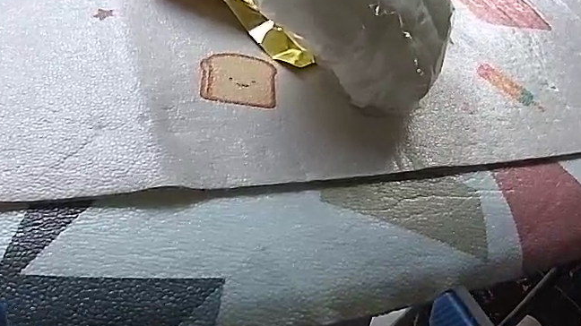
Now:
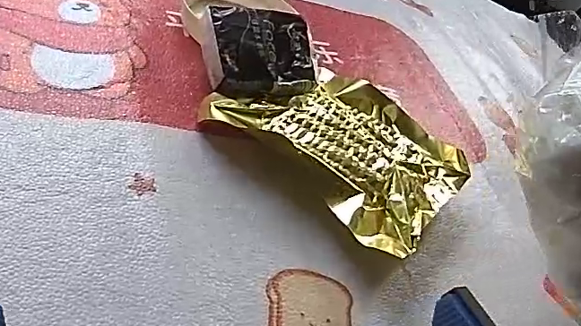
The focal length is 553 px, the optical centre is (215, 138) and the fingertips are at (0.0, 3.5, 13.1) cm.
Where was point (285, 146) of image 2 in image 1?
out of view
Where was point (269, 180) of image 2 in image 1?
[209, 10]
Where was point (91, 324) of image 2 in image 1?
[61, 89]
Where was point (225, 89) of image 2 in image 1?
out of view
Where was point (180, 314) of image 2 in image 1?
[129, 79]
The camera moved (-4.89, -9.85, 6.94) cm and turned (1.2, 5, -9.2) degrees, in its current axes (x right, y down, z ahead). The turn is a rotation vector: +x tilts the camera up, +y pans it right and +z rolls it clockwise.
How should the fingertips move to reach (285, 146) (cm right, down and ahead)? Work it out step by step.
Match in image 1: out of view, so can't triangulate
Estimated depth: about 26.9 cm
Right of the camera = (x - centre x) * depth / focal length = (285 - 215) * 26.9 / 553 = 3.4 cm
Down from the camera = (y - centre y) * depth / focal length = (146 - 138) * 26.9 / 553 = 0.4 cm
Offset = (right, down, depth) - fingertips = (3.4, 0.4, 26.9) - (0.0, 3.5, 13.1) = (3.4, -3.1, 13.8) cm
Would the fingertips close on that exact spot? no
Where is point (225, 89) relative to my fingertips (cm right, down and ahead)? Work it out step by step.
Match in image 1: out of view, so can't triangulate
Estimated depth: about 29.1 cm
Right of the camera = (x - centre x) * depth / focal length = (225 - 215) * 29.1 / 553 = 0.5 cm
Down from the camera = (y - centre y) * depth / focal length = (89 - 138) * 29.1 / 553 = -2.6 cm
Offset = (right, down, depth) - fingertips = (0.5, -2.6, 29.1) - (0.0, 3.5, 13.1) = (0.5, -6.1, 16.0) cm
Would the fingertips close on that exact spot? no
